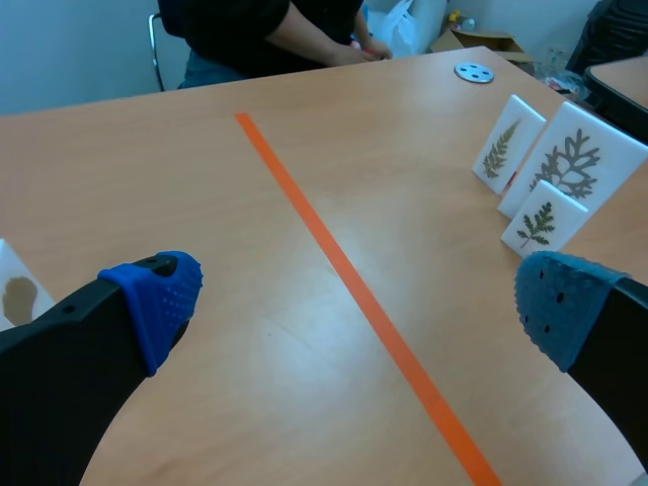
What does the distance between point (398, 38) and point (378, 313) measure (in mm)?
1666

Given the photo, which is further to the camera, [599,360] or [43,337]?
[599,360]

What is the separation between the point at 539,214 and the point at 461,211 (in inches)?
3.91

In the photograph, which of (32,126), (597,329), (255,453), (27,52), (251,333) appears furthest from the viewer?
(27,52)

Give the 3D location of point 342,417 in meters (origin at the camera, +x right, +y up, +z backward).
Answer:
(0.012, -0.135, -0.322)

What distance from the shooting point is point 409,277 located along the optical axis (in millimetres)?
423

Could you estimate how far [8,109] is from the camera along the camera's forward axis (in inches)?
36.01

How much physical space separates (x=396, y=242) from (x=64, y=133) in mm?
449

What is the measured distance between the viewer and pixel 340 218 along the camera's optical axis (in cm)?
46.9

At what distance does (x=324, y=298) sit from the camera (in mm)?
395

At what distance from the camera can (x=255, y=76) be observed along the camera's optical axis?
2.885ft

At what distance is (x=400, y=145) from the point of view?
1.898 feet

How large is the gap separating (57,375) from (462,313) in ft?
1.259

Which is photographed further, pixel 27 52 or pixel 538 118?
pixel 27 52

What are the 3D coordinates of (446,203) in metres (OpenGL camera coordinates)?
(0.151, 0.062, -0.509)

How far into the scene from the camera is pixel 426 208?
0.498 meters

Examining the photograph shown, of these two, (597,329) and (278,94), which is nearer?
(597,329)

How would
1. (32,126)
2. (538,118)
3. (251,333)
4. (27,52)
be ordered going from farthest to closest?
1. (27,52)
2. (32,126)
3. (538,118)
4. (251,333)

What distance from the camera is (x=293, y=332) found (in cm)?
36.7

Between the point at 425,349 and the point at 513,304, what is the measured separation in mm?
119

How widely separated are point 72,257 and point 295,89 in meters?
0.423

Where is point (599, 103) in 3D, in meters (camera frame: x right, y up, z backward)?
(0.549, 0.298, -0.795)

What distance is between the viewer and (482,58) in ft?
2.682
